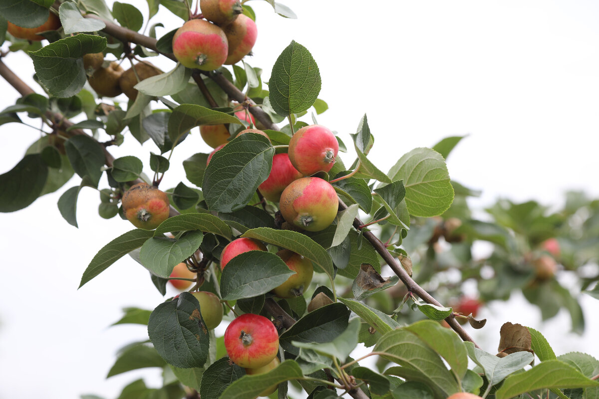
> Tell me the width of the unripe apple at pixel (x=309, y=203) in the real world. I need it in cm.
4.4
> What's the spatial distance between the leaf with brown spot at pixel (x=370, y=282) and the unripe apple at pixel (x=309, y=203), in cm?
9.1
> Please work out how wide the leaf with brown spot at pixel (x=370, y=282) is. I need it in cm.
2.5
